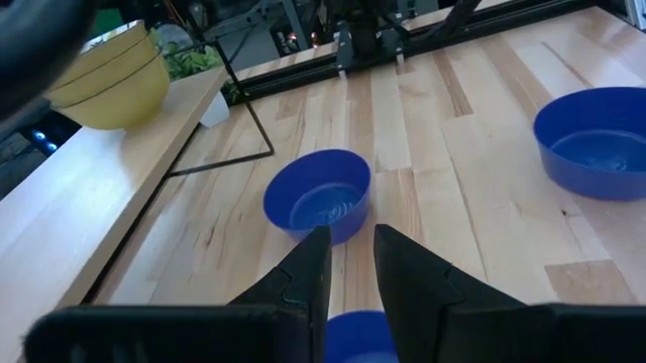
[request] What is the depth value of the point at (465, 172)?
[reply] 36.1 cm
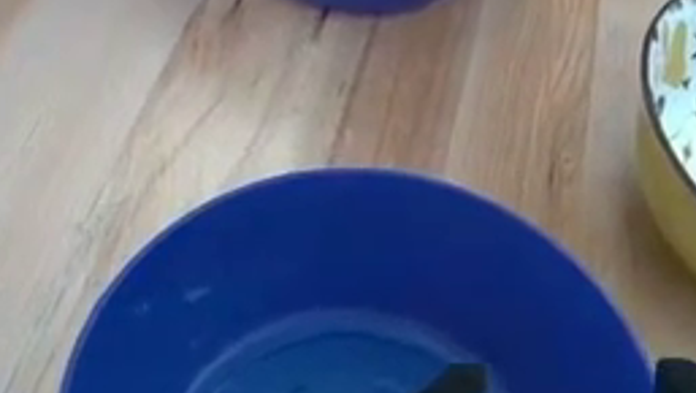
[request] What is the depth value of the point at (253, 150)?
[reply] 26.7 cm
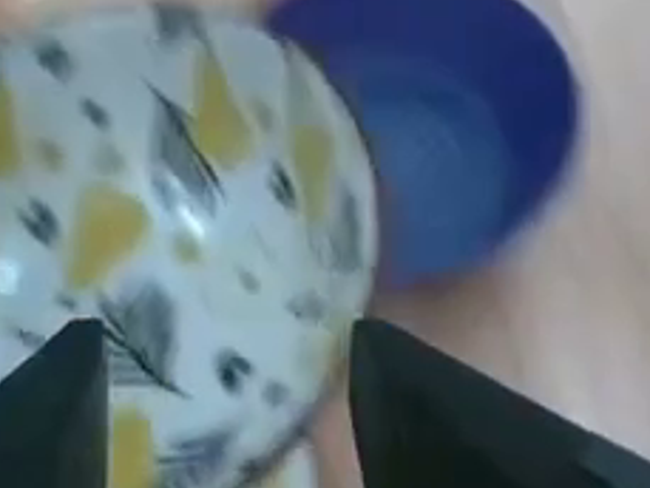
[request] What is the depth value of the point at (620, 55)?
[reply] 35.9 cm
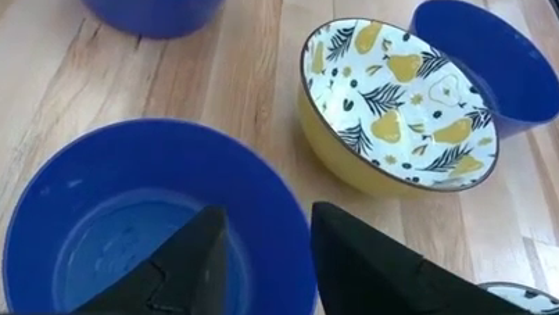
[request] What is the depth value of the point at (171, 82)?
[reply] 27.8 cm
